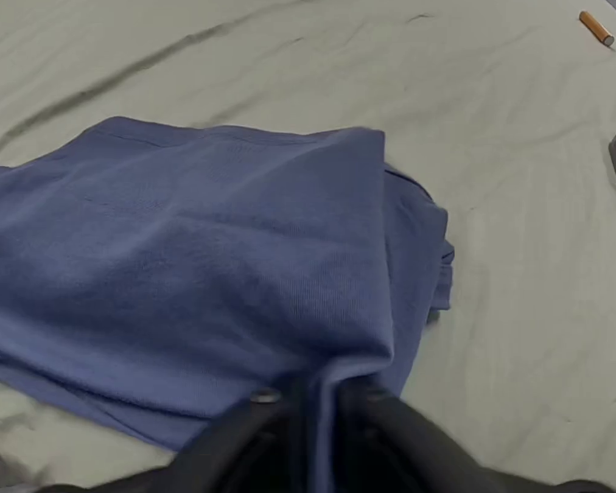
From where this photo was taken, how far away is the point at (x=401, y=25) (centimetres)?
=> 25.5
For the log: distance between the point at (x=579, y=291) and the point at (x=343, y=98) (centimetres)?
=> 18.2
Measure how far the point at (x=41, y=342) and the point at (x=49, y=151) are from each other. Report lengths in centimetres.
=> 14.5
Guess how far the point at (x=143, y=28) is from the lens. Report lengths in centimetres.
=> 24.9
How far away from the viewer does the point at (x=343, y=98) sit (centimetres)?
=> 20.5
For this image, is the camera closer to the point at (x=41, y=342) or not, when compared with the point at (x=49, y=151)?
=> Yep
